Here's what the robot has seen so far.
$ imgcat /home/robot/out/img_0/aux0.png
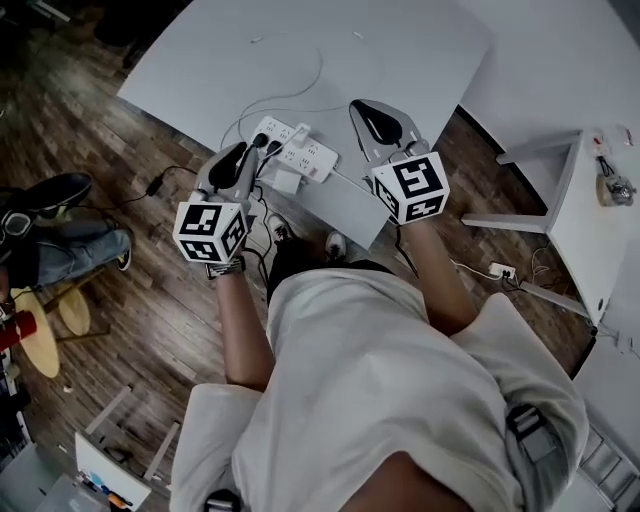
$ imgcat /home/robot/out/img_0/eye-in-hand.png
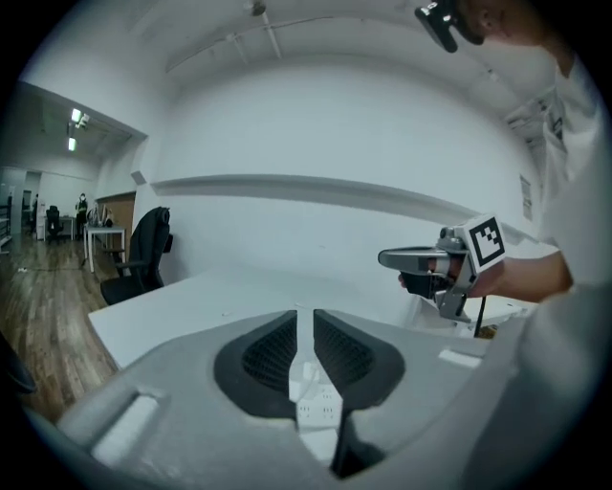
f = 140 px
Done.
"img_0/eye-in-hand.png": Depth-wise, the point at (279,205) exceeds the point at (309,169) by 0.22 meters.
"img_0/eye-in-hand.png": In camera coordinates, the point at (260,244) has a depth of 1.28 meters.
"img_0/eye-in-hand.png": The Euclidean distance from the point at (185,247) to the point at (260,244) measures 1.07 meters.
